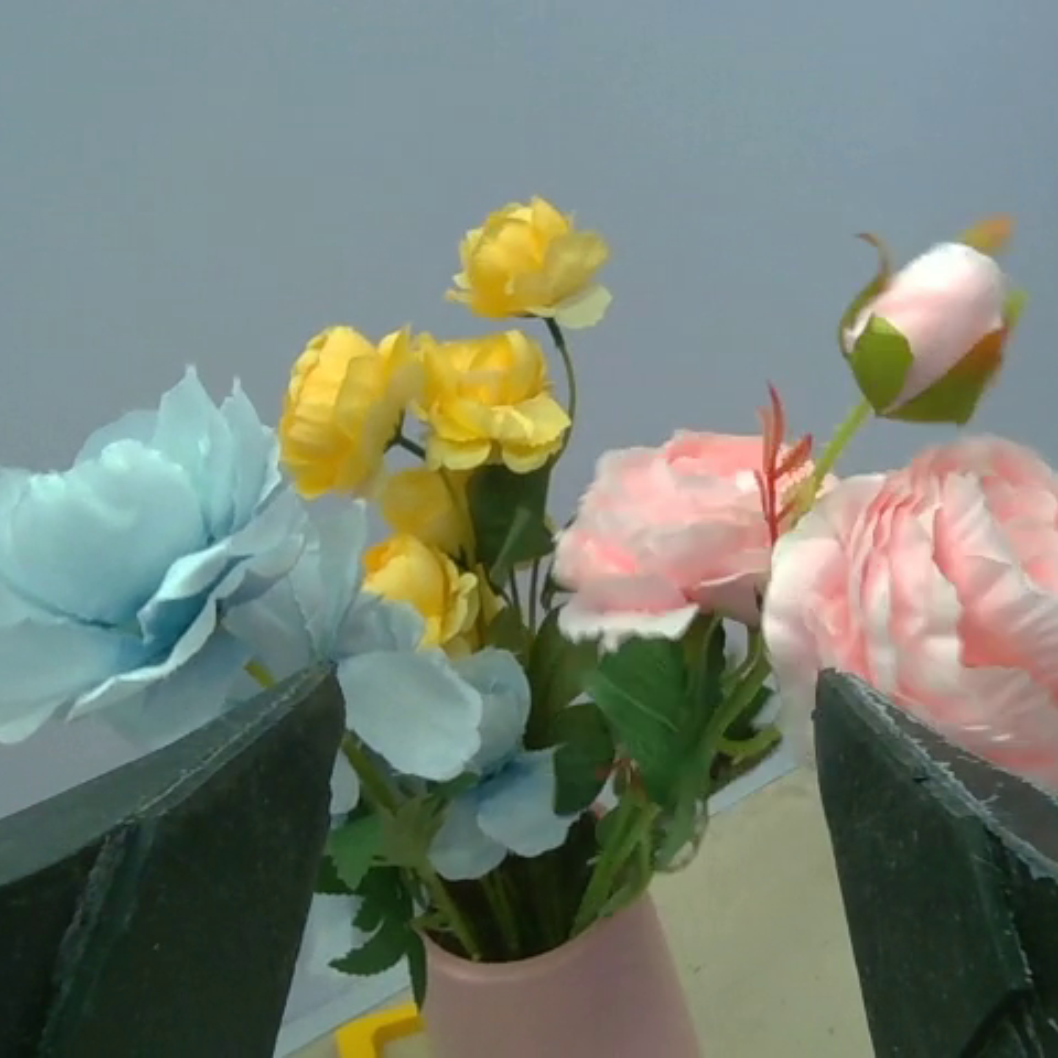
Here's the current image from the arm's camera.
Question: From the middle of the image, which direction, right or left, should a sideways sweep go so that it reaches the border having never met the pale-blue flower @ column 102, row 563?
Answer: right

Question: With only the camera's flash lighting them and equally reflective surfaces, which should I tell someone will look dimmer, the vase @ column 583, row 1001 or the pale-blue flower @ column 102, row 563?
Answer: the vase

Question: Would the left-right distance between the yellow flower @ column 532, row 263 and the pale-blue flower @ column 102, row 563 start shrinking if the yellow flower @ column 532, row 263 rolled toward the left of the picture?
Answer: yes

